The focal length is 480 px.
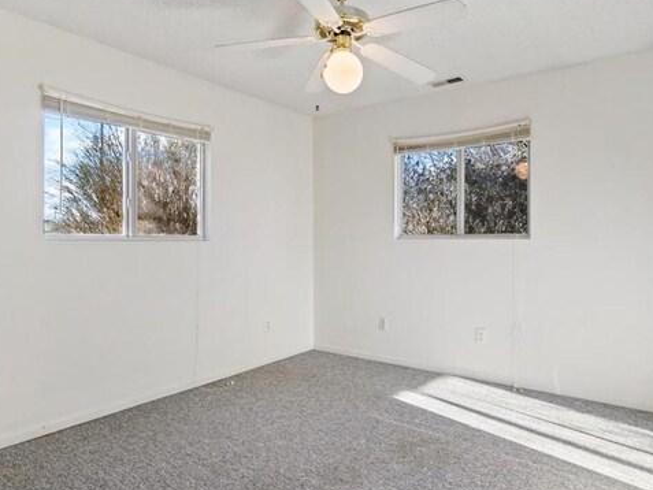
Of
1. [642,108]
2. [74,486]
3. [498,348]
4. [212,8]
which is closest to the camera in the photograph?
[74,486]

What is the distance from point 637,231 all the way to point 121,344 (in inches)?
139

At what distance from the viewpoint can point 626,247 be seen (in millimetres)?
3187

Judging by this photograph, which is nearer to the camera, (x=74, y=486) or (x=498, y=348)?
(x=74, y=486)

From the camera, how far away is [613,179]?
3.23 meters

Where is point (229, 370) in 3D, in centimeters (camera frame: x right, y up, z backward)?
(-81, -105, -403)

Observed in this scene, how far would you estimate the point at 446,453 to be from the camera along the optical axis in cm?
252

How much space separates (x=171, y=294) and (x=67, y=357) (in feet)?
2.68

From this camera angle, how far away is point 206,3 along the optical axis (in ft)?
8.52

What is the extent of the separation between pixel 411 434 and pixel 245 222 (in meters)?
2.24

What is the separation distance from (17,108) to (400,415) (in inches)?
115

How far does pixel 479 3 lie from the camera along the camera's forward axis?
101 inches

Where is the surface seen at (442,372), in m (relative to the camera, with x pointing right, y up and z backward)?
(0.99, -1.09, -4.05)

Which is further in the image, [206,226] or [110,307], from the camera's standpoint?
[206,226]

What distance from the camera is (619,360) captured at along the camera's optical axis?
322 cm

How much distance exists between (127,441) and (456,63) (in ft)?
10.5

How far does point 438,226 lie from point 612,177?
4.58ft

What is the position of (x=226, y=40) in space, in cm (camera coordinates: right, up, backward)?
(-62, 128, -306)

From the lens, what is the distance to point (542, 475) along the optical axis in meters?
2.27

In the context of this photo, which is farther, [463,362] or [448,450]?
[463,362]

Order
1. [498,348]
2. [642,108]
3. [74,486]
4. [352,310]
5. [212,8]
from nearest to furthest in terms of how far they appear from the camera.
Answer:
[74,486]
[212,8]
[642,108]
[498,348]
[352,310]

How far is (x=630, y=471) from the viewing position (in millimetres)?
2292

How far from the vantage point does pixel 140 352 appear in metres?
3.40
